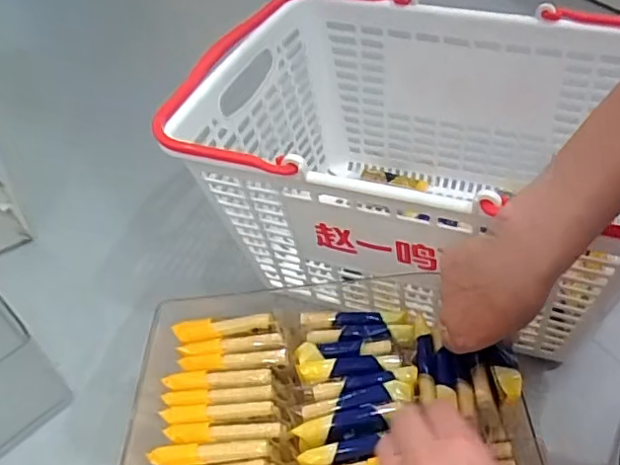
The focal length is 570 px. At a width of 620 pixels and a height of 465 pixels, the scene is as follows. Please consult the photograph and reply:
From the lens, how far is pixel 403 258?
0.53m

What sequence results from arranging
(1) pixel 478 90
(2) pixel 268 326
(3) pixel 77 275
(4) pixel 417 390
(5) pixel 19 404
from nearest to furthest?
(4) pixel 417 390 → (2) pixel 268 326 → (5) pixel 19 404 → (1) pixel 478 90 → (3) pixel 77 275

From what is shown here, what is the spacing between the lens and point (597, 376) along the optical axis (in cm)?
57.9

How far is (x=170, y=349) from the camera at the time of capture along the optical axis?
1.671ft

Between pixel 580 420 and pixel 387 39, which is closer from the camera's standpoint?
pixel 580 420

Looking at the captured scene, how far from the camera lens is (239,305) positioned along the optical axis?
2.460 ft

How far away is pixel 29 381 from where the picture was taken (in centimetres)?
62.9

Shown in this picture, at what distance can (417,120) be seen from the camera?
0.79 m

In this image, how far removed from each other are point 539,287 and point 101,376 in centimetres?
53.1

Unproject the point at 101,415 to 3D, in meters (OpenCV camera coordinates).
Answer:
(-0.212, 0.192, 0.640)

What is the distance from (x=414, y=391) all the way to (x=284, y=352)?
11.6 cm

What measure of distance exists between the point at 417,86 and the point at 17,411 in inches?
23.09

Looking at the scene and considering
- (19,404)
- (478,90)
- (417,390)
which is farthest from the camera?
(478,90)

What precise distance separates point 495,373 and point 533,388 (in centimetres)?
18.0

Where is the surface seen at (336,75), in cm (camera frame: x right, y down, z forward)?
(4.2, -21.9, 81.2)

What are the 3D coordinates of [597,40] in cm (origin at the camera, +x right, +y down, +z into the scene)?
(31.5, -20.9, 58.9)

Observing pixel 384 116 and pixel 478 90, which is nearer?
pixel 478 90

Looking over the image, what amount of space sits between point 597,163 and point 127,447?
39.6 cm

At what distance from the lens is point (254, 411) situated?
46.2 cm

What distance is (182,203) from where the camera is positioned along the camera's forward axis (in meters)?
0.89

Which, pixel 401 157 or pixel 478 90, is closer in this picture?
pixel 478 90

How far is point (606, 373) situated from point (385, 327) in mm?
279

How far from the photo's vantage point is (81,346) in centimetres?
73.4
